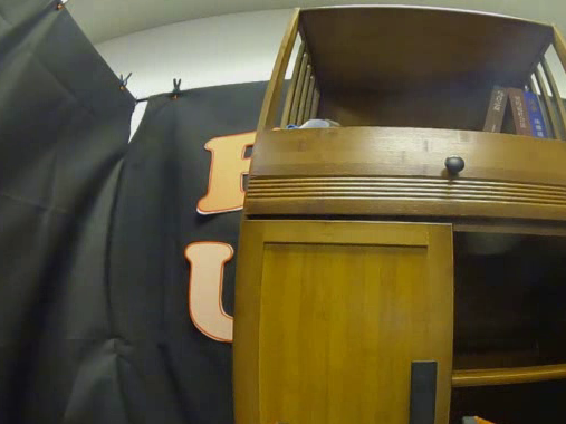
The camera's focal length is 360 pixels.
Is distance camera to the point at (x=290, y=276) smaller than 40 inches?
yes
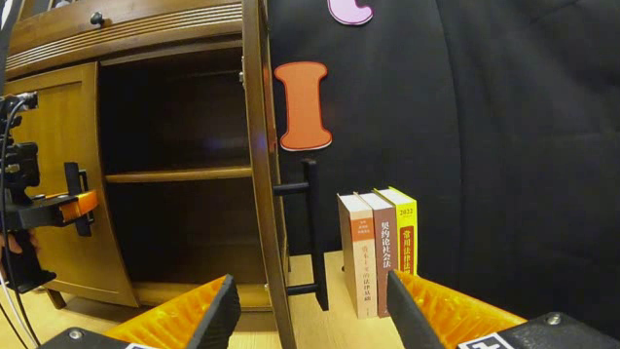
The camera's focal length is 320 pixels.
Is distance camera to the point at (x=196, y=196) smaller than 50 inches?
yes
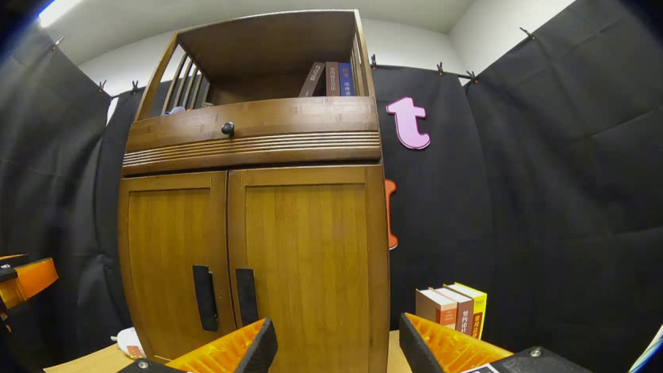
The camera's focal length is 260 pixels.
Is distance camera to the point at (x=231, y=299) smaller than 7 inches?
no
